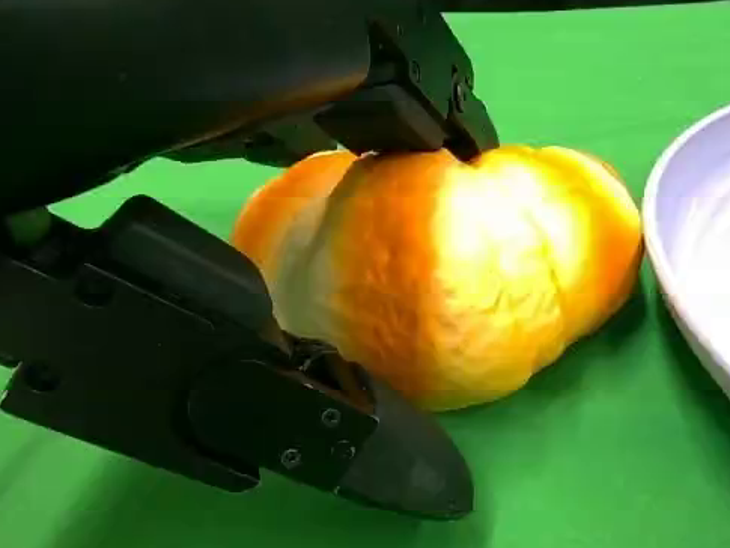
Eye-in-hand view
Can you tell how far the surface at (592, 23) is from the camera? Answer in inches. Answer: 14.3 inches
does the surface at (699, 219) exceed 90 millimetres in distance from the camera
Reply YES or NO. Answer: YES
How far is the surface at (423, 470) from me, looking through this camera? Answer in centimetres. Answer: 9.6 centimetres
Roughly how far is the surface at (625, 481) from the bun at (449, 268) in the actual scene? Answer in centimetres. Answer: 5.3 centimetres
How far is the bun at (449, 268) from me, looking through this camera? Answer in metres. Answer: 0.110 metres
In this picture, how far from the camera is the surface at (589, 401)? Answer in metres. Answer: 0.130 metres
